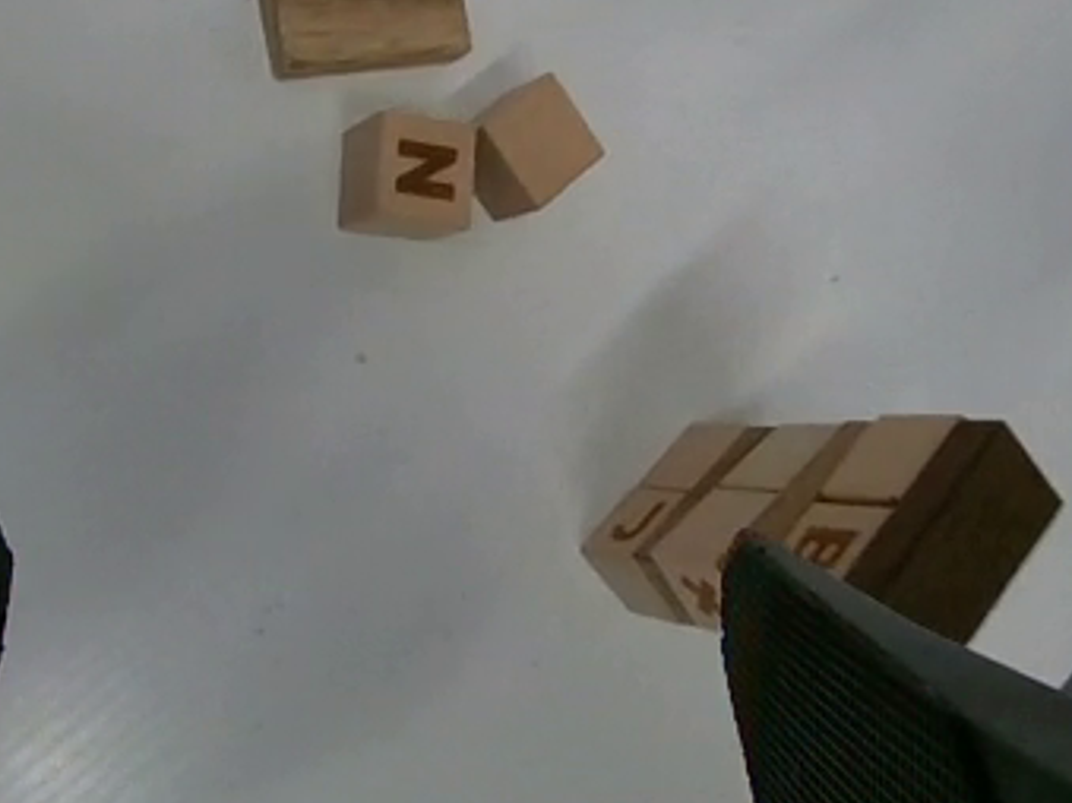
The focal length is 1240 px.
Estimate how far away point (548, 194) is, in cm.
36.3
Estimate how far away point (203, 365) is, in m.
0.351
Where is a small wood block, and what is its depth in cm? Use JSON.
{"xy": [365, 11], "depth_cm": 35.7}
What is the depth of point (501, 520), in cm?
38.8
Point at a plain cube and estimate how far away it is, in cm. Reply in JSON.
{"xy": [542, 143], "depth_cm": 36.2}
